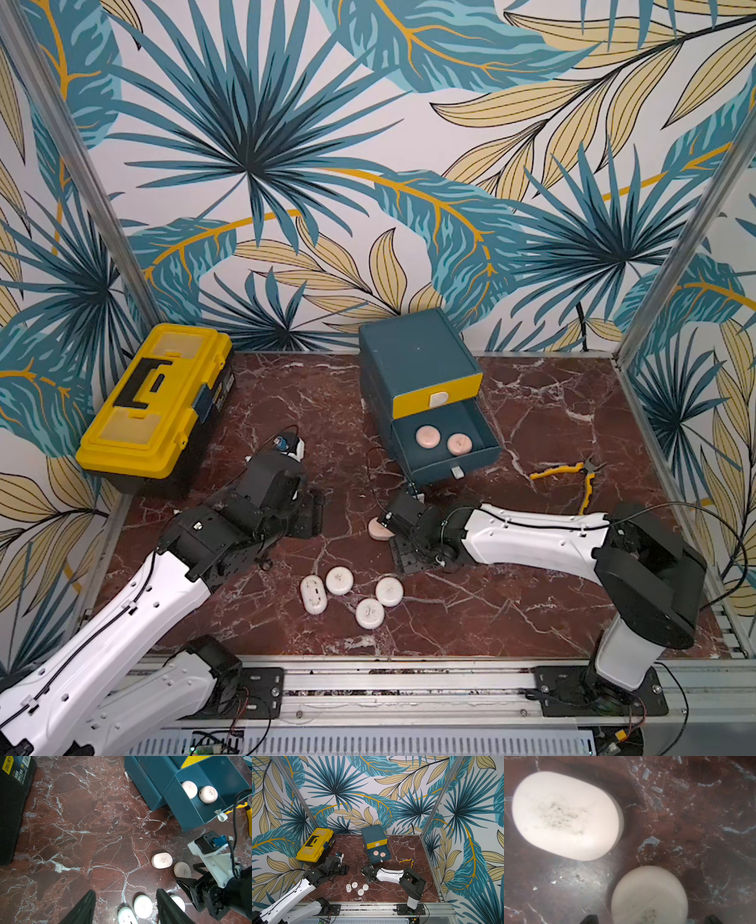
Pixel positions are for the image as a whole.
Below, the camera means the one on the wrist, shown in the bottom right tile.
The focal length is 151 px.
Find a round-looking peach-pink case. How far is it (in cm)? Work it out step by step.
Location: (649, 906)
Edge pixels: (612, 897), (687, 913)
Size in the image = √((687 - 612)² + (913 - 897)²) = 77 px
Real size ≈ 4.8 cm
Distance = focal length × real size / size in the image = 151 × 4.8 / 77 = 9.4 cm
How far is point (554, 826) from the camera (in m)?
0.080
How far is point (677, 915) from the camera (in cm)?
9.2
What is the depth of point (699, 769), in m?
0.102
